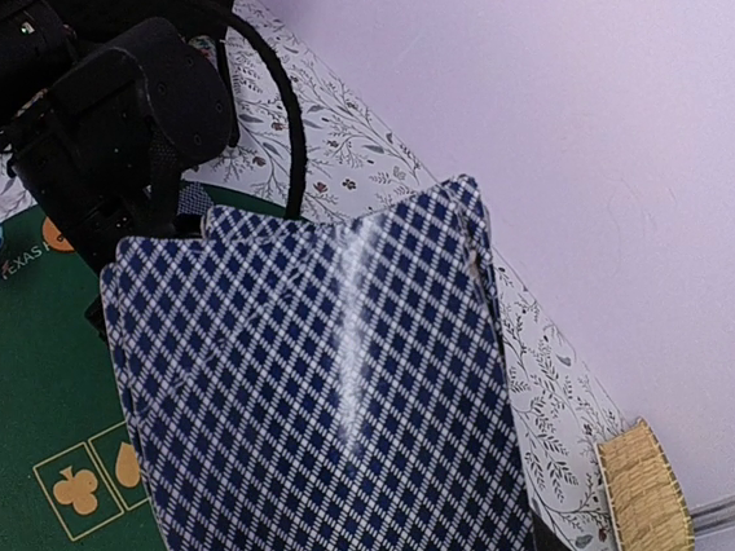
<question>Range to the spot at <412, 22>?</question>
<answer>20.5 inches.</answer>
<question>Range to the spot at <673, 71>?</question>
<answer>13.1 inches.</answer>
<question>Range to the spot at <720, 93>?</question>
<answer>12.1 inches.</answer>
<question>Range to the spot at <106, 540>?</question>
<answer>8.3 inches.</answer>
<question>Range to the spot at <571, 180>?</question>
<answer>17.9 inches.</answer>
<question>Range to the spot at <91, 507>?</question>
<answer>8.6 inches.</answer>
